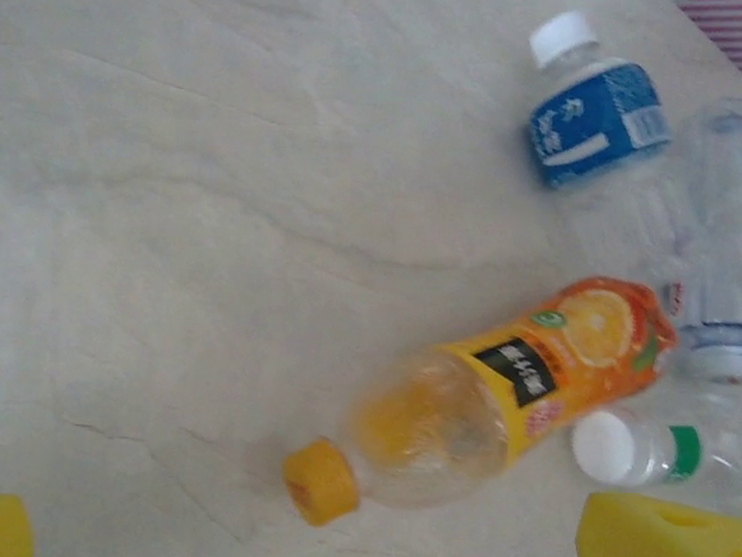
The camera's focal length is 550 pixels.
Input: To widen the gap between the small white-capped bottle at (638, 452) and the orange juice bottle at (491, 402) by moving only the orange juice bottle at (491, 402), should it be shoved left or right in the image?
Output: left
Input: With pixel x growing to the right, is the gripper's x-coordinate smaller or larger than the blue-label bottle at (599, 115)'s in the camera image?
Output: smaller
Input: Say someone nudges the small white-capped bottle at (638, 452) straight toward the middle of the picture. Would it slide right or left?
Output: left
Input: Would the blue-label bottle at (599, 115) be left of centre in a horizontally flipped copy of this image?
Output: yes
